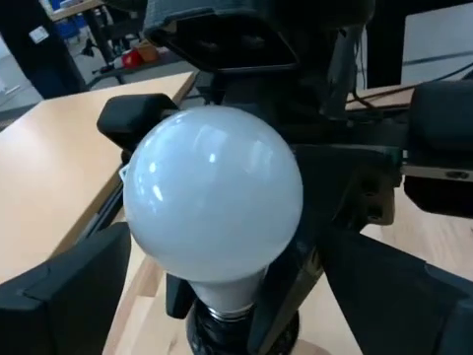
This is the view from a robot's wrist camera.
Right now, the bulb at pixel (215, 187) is 3cm from the gripper tips.
